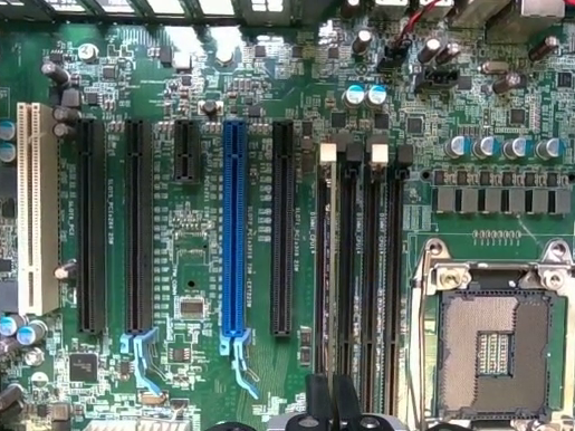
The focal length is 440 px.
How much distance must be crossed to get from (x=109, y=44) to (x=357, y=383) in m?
0.18

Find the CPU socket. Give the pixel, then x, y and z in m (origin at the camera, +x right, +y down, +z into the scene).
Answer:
(492, 353), at (0.093, 0.062, 0.194)

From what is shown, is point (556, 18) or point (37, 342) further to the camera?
point (37, 342)

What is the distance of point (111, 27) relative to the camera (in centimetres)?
19.2

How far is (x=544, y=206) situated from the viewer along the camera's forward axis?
189mm

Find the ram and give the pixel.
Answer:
(333, 286)

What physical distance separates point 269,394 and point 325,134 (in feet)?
0.39

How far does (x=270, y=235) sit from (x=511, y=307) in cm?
11.3

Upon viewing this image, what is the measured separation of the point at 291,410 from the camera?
195 millimetres

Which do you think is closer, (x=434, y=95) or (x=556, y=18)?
(x=556, y=18)

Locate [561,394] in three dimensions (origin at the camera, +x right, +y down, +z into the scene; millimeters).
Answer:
(125, 82, 196)

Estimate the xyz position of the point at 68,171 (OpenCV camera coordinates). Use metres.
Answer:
(-0.095, -0.019, 0.192)

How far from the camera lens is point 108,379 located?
19.5cm

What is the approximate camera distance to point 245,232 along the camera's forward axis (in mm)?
193

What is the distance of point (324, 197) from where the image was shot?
19.3cm

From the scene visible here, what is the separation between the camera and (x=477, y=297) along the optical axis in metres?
0.19

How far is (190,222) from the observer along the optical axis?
194mm

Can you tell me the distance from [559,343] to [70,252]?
22.3 centimetres
